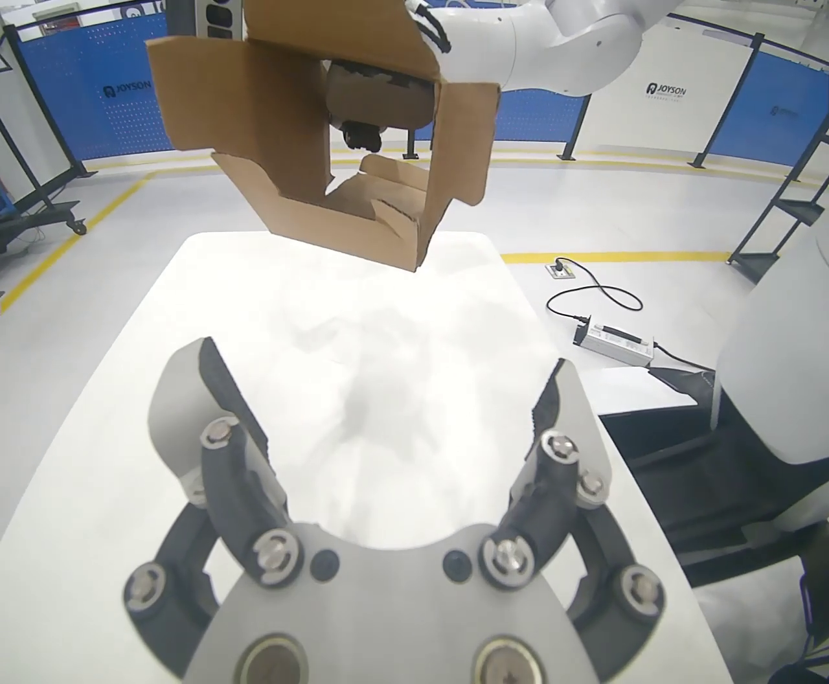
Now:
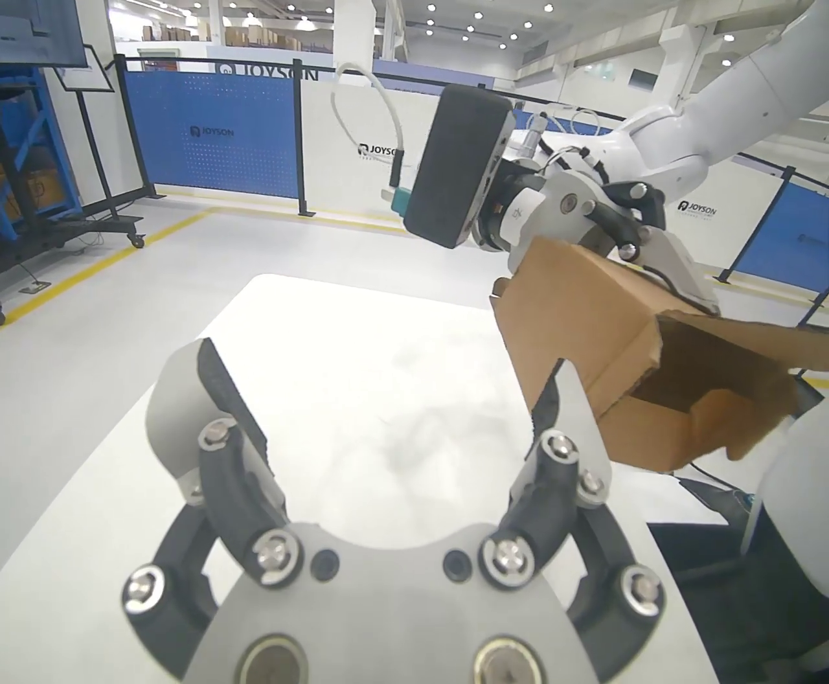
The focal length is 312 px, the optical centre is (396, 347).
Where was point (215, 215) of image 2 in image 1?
[153, 181]
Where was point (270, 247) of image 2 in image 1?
[219, 205]
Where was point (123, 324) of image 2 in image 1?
[85, 317]
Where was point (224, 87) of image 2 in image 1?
[133, 33]
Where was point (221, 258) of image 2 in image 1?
[170, 228]
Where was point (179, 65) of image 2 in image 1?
[80, 19]
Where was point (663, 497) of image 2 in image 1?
[629, 386]
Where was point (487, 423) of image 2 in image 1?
[437, 344]
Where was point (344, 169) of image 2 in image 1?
hidden
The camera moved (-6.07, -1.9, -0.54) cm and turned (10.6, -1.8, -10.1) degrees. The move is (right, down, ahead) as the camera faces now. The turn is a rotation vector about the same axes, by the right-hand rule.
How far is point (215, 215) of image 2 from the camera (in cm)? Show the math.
Match in image 1: (153, 181)
Lens distortion: too large to triangulate
Depth ≈ 268.5 cm
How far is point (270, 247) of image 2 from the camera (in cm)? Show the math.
Match in image 1: (219, 205)
Lens distortion: small
Without the rotation = (219, 205) rotated by (-10.6, 1.8, 10.1) degrees = (264, 246)
Disparity in x = 264 − 270 = -6 px, too small to triangulate
Depth ≈ 228.2 cm
